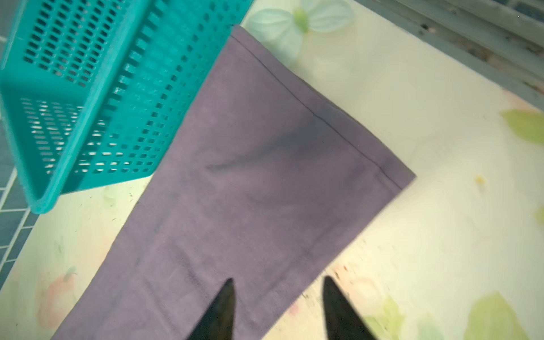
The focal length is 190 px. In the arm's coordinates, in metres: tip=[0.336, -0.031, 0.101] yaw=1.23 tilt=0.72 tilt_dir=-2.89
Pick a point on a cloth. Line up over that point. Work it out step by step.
Cloth: at (274, 178)
Where the gripper would land: (316, 246)
Error right in the picture ≈ -0.041 m
Error up in the picture ≈ 0.059 m
Picture right, in the arm's axes = (cos(yaw), sin(yaw)) = (cos(1.23), sin(1.23)) = (0.334, 0.942)
Picture up, in the arm's axes = (-sin(yaw), cos(yaw)) = (-0.942, 0.334)
Move = error right × picture right + error up × picture up = -0.041 × (0.334, 0.942) + 0.059 × (-0.942, 0.334) = (-0.069, -0.019) m
New position = tip + move = (0.336, -0.031) + (-0.069, -0.019) = (0.267, -0.050) m
Length of the move = √((-0.069)² + (-0.019)²) = 0.072 m
Lined up already (within 0.02 m)? 0.072 ≥ 0.02, so no
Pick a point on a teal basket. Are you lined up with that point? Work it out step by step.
Teal basket: at (106, 65)
Where the gripper would land: (316, 246)
Error right in the picture ≈ -0.129 m
Error up in the picture ≈ 0.134 m
Picture right, in the arm's axes = (cos(yaw), sin(yaw)) = (cos(1.23), sin(1.23)) = (0.334, 0.942)
Picture up, in the arm's axes = (-sin(yaw), cos(yaw)) = (-0.942, 0.334)
Move = error right × picture right + error up × picture up = -0.129 × (0.334, 0.942) + 0.134 × (-0.942, 0.334) = (-0.169, -0.077) m
New position = tip + move = (0.336, -0.031) + (-0.169, -0.077) = (0.167, -0.108) m
Length of the move = √((-0.169)² + (-0.077)²) = 0.186 m
Lined up (within 0.02 m)? 0.186 ≥ 0.02, so no
